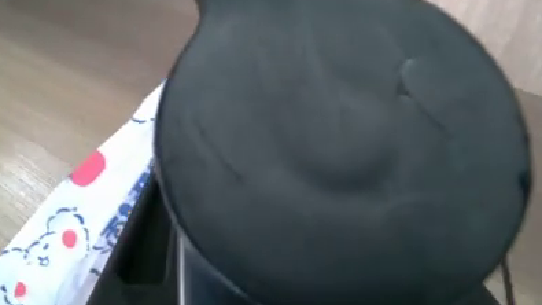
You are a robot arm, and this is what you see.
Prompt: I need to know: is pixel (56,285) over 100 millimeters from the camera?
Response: Yes

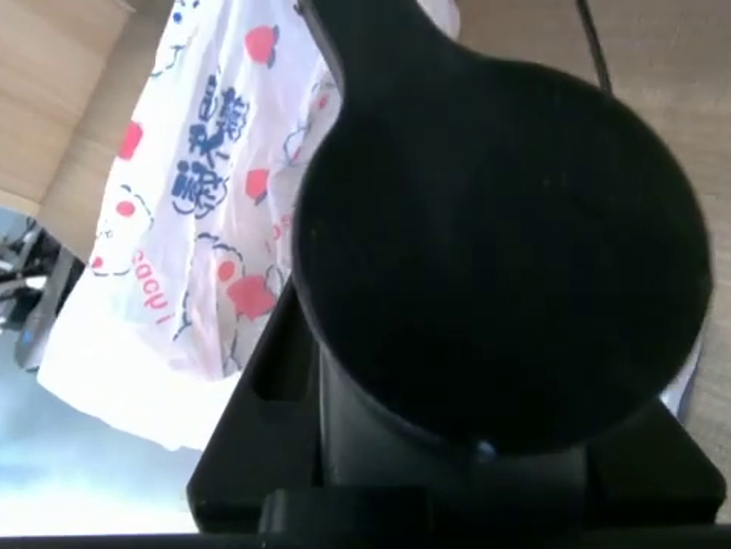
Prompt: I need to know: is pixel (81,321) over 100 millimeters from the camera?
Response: Yes

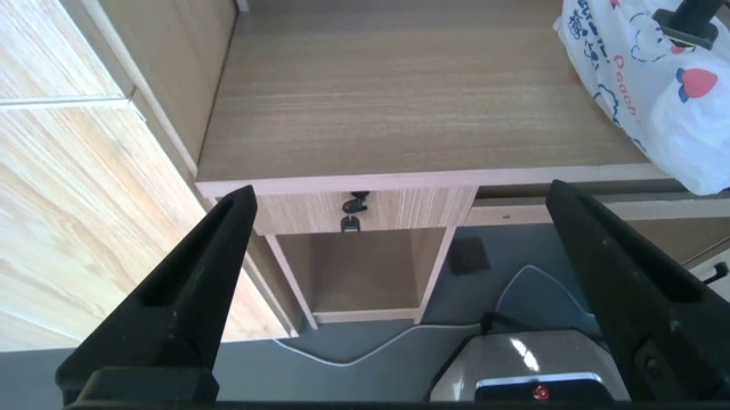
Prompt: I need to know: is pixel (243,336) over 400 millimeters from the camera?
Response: Yes

